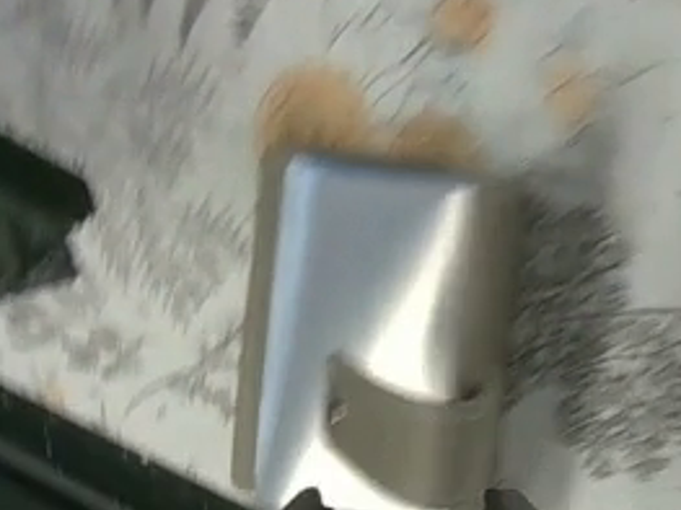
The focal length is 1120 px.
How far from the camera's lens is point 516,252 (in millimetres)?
289

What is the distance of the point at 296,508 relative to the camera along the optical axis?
13.5 centimetres

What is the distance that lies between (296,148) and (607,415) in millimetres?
117

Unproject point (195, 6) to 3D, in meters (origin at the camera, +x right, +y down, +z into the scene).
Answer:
(-0.043, -0.074, 0.351)

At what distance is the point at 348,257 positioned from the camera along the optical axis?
0.992ft

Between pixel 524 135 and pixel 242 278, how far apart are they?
0.101 m

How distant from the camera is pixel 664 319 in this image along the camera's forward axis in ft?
0.883

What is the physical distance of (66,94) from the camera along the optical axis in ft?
1.256

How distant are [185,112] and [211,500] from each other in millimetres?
121

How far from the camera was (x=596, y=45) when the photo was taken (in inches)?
10.99

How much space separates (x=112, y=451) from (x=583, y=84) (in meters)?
0.199

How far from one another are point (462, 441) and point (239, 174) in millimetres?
110

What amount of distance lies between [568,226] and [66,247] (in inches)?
4.80

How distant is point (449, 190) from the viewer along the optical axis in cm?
28.6

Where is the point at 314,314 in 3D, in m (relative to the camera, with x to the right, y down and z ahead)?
(-0.007, 0.017, 0.311)

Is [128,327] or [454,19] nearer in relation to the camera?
[454,19]

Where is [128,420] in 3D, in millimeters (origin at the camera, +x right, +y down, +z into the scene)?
(-70, 55, 370)

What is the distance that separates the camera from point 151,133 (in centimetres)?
36.2

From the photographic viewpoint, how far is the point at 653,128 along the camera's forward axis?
271 millimetres
